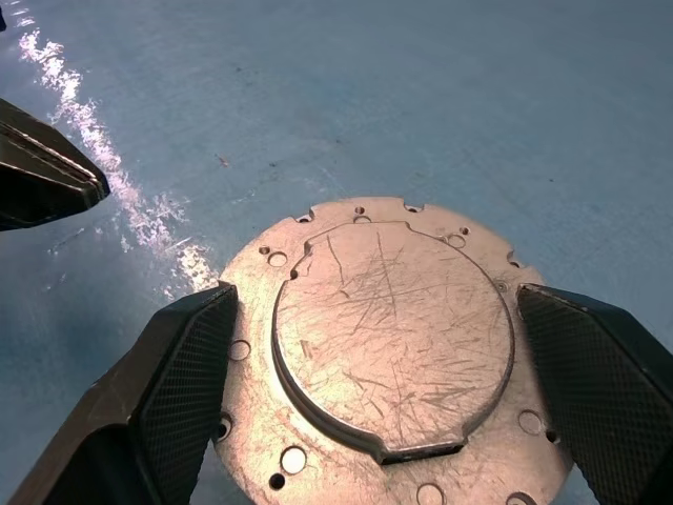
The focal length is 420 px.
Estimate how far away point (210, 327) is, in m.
0.085
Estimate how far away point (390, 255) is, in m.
0.105
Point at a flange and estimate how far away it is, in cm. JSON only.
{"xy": [380, 355], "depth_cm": 8.8}
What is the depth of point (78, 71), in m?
0.260
